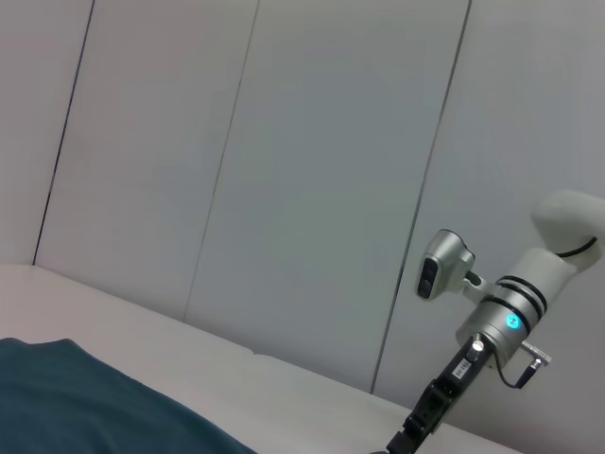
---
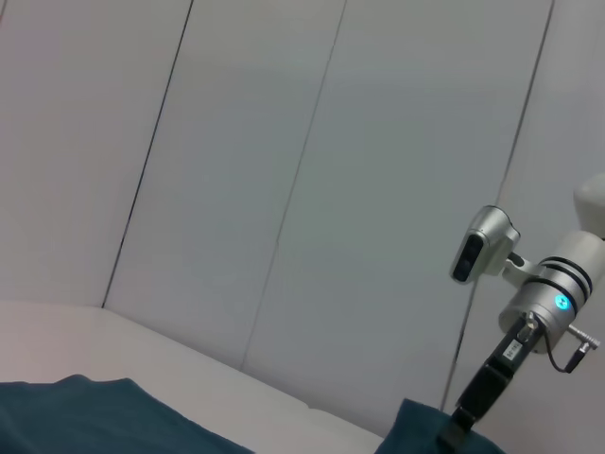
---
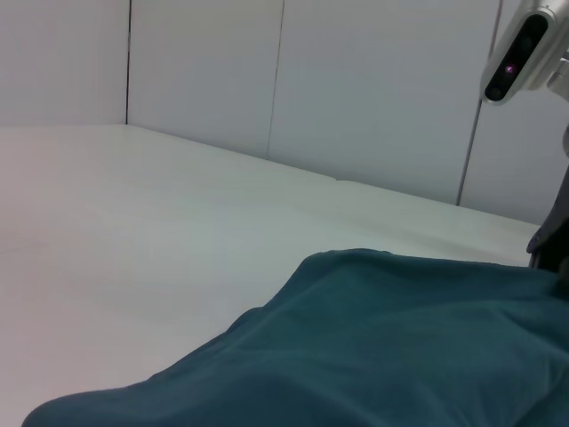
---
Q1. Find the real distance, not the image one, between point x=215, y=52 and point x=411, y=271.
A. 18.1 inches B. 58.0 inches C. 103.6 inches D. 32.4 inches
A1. D. 32.4 inches

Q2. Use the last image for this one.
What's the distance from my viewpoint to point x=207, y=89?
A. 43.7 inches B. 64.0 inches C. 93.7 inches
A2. A. 43.7 inches

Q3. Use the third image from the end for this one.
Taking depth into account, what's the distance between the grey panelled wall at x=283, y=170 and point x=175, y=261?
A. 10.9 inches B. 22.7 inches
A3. A. 10.9 inches

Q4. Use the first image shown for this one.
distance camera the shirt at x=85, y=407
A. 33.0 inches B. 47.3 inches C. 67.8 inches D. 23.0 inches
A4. D. 23.0 inches

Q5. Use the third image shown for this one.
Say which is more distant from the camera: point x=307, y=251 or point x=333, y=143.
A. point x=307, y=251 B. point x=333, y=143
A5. B. point x=333, y=143

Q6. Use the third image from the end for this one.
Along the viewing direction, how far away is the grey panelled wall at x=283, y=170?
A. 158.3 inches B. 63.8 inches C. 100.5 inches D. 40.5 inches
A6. D. 40.5 inches

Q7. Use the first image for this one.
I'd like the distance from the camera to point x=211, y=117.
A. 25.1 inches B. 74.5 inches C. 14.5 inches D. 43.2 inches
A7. D. 43.2 inches

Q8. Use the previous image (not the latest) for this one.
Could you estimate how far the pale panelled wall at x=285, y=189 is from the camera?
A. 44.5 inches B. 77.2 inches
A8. A. 44.5 inches

